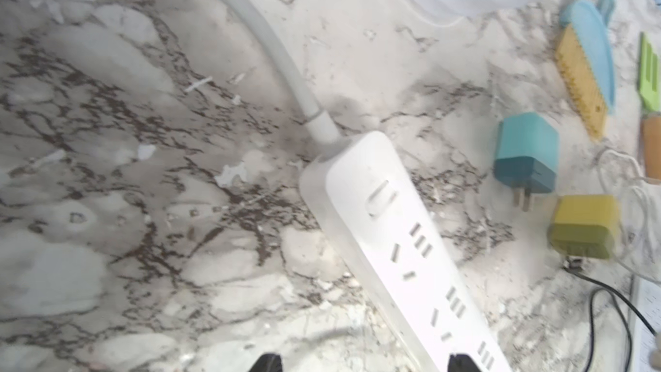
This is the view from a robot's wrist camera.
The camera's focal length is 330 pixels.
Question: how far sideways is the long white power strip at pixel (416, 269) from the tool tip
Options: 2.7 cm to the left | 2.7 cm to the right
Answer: 2.7 cm to the right

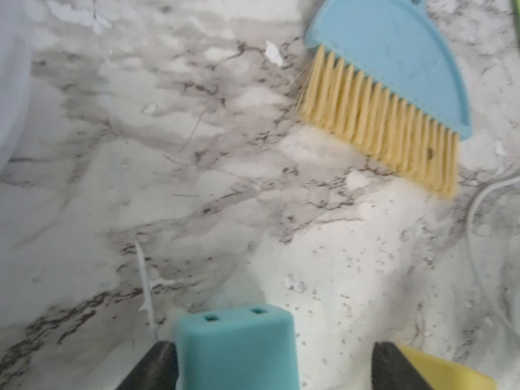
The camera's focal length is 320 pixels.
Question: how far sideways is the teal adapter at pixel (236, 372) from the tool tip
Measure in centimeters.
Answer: 1.1 cm to the left

